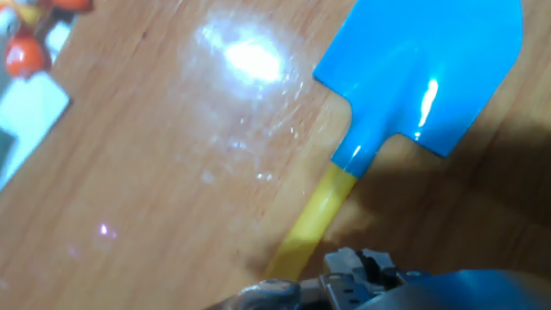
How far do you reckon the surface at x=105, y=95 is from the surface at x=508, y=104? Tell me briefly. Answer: ~25.5 cm
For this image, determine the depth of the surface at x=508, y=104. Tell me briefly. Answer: 31.5 cm from the camera.
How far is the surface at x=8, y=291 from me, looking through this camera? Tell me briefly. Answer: The surface at x=8, y=291 sits about 33.3 cm away.
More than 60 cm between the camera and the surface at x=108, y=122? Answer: No.
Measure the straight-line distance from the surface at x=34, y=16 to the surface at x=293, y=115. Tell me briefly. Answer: Just about 16.7 cm.
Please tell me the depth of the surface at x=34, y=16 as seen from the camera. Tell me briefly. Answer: The depth is 29.8 cm.
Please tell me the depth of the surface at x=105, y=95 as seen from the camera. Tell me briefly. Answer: The camera is 32.2 cm from the surface at x=105, y=95.
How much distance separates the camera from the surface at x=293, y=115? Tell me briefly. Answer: About 32.0 cm.
